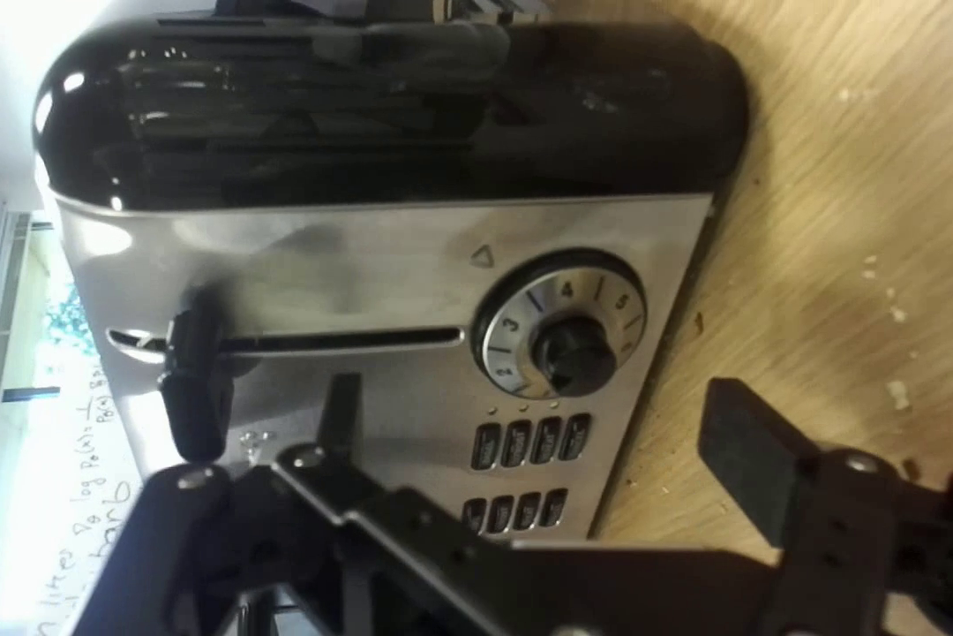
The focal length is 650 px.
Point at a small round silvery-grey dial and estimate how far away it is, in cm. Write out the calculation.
Location: (561, 319)
Edge pixels: (474, 338), (645, 313)
Apparent span = sqrt((645 - 474)^2 + (338 - 313)^2) = 173 px
Real span ≈ 4.7 cm
Depth = focal length * real span / apparent span = 650 * 4.7 / 173 = 17.7 cm
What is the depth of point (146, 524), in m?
0.096
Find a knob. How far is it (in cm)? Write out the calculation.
Location: (573, 356)
Edge pixels: (557, 321), (590, 392)
Apparent span = sqrt((590 - 557)^2 + (392 - 321)^2) = 78 px
Real span ≈ 2.1 cm
Depth = focal length * real span / apparent span = 650 * 2.1 / 78 = 17.5 cm
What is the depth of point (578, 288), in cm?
16.5
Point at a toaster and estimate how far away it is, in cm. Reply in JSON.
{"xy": [416, 179], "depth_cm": 14.8}
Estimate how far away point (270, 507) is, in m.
0.112
